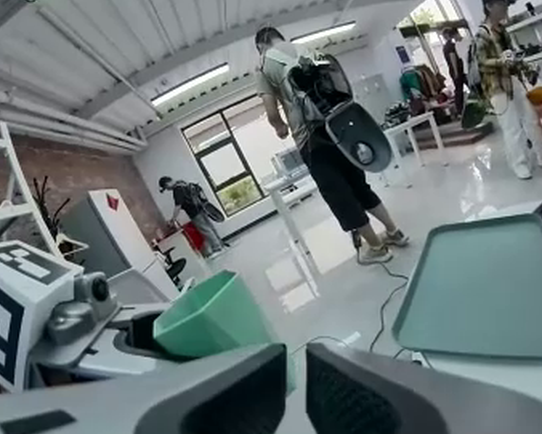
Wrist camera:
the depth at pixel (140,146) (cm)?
424.7
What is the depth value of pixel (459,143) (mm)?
3223
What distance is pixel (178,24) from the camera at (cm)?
224.4
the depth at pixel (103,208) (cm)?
189.6
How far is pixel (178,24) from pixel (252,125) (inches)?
94.6
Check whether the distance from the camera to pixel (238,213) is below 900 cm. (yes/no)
yes
